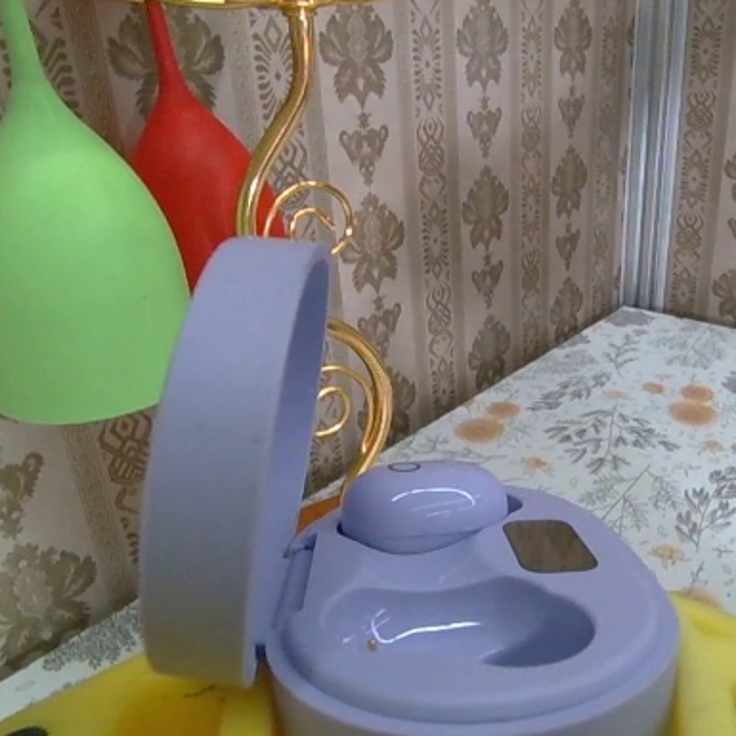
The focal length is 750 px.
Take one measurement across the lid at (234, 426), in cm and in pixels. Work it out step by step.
True size ≈ 3.7 cm
Opposite edges: (189, 675), (268, 239)
Apparent size = √((268 - 189)² + (675 - 239)²) = 443 px
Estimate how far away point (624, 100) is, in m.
0.807
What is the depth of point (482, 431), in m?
0.616
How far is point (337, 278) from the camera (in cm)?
53.4
